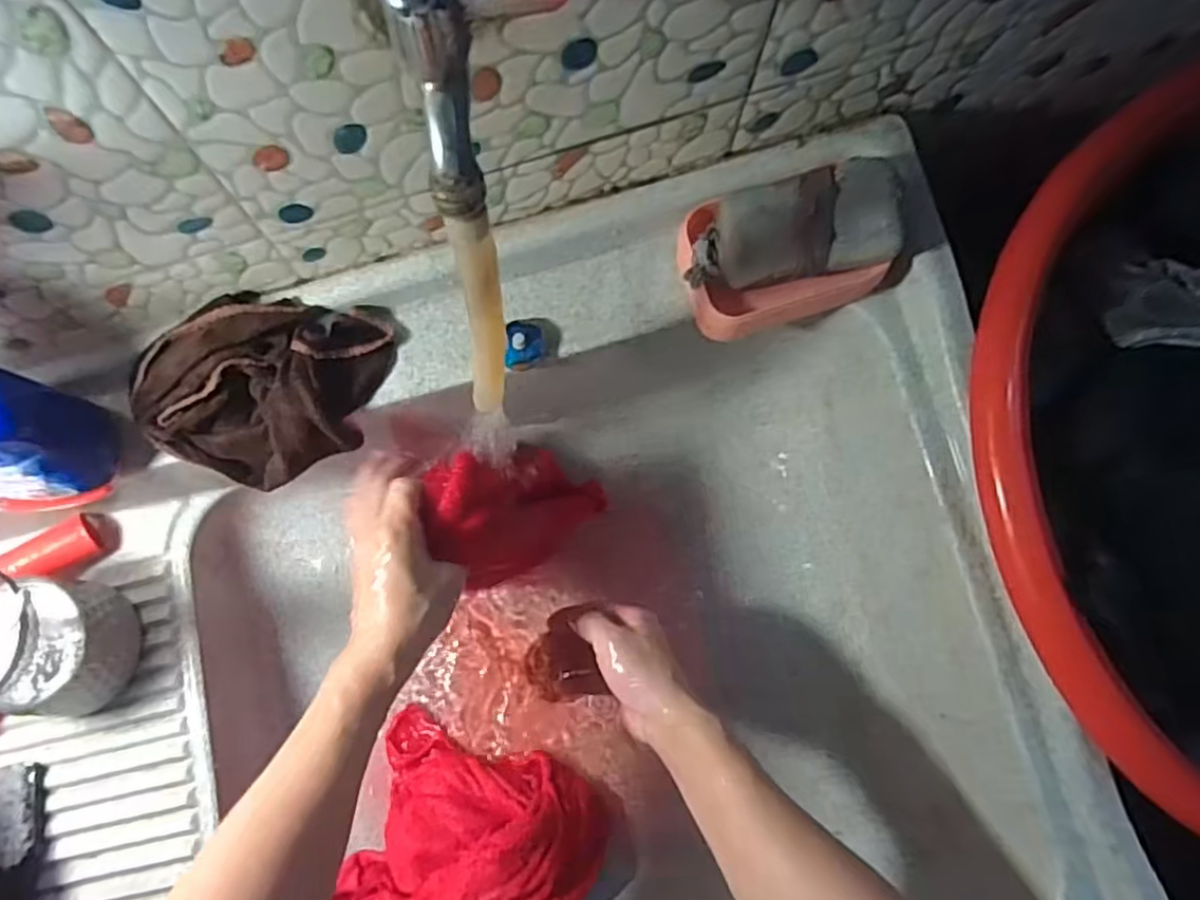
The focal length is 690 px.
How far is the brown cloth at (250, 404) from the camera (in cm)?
49.8
